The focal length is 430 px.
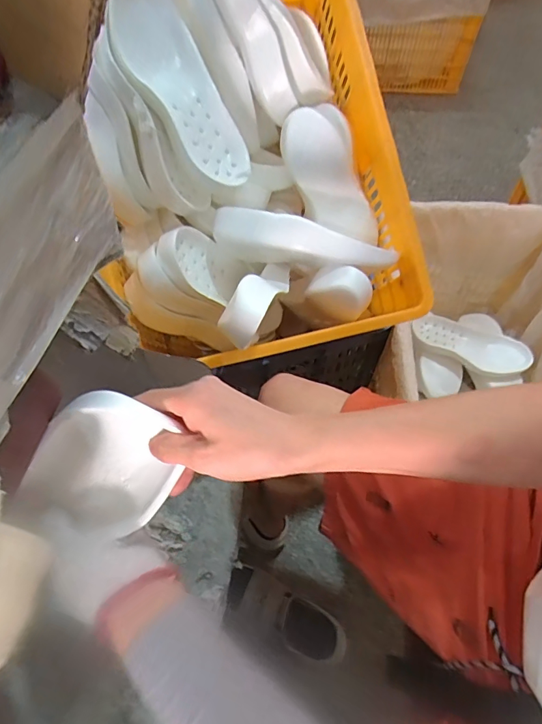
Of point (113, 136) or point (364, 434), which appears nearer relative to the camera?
point (364, 434)

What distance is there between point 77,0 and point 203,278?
17.18 inches

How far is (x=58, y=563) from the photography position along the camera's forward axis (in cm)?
35.1

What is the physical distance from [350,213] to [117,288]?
395mm

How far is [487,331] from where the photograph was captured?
113.2 centimetres

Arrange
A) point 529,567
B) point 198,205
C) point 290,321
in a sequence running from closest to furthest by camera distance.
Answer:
point 529,567 → point 198,205 → point 290,321

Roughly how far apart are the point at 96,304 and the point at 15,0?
0.925ft

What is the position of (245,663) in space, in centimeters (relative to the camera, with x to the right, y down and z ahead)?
(-1.8, 22.4, 32.8)

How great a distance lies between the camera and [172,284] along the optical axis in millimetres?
635

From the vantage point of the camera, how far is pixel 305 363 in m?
0.88

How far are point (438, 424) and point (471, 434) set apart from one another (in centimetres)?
2.4

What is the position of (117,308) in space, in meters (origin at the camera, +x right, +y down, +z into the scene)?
(-0.176, -0.062, 0.501)

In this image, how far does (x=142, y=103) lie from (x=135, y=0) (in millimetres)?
133

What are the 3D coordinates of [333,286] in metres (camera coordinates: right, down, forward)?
(0.092, -0.111, 0.625)

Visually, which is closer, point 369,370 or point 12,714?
point 12,714

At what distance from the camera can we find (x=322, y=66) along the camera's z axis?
75.0 cm

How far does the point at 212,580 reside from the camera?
0.63m

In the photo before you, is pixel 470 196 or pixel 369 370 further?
pixel 470 196

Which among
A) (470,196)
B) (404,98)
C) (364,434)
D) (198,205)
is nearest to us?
(364,434)

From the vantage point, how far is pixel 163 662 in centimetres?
31.4

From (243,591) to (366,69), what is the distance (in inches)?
38.01

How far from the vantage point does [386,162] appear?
65.2cm

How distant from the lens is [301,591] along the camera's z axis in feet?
3.13
